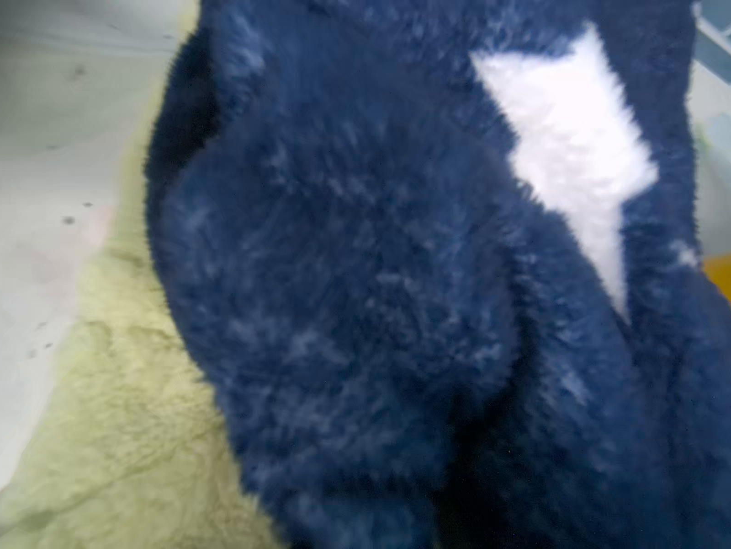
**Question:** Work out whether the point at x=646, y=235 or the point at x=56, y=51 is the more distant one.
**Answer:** point at x=56, y=51

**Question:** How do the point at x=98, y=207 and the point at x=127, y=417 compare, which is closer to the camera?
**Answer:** point at x=127, y=417

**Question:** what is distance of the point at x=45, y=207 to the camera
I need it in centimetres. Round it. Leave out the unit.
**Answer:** 13

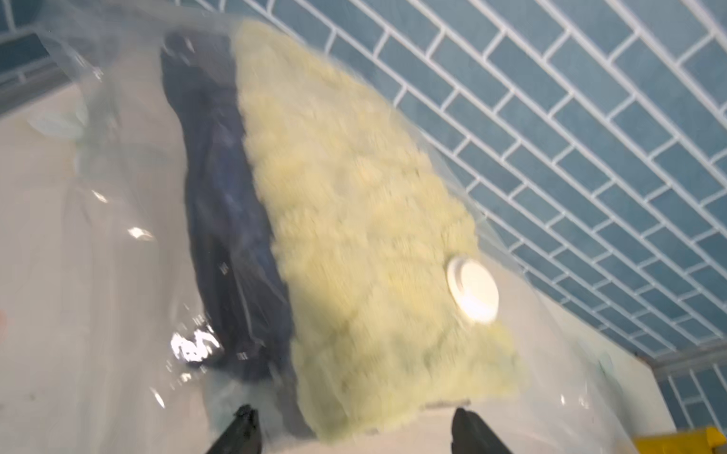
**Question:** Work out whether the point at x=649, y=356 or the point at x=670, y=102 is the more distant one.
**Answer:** point at x=649, y=356

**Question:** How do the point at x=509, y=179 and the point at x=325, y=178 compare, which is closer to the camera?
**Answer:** point at x=325, y=178

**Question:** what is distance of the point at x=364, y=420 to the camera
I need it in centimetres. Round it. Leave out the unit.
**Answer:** 15

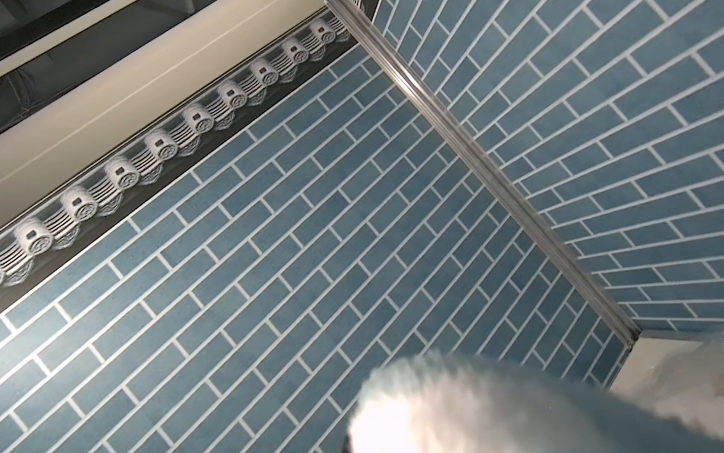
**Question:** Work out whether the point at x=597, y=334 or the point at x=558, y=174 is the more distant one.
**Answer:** point at x=597, y=334

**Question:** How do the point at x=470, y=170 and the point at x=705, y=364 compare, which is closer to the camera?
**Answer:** point at x=705, y=364

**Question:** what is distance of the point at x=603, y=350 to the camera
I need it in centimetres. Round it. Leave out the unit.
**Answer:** 88

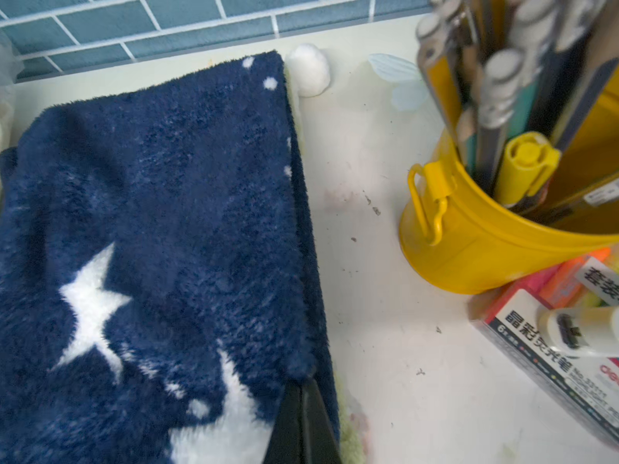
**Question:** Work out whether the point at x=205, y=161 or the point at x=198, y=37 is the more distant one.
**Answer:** point at x=198, y=37

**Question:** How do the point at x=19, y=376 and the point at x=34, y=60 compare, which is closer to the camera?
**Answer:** point at x=19, y=376

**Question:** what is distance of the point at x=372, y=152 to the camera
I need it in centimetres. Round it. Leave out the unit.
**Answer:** 26

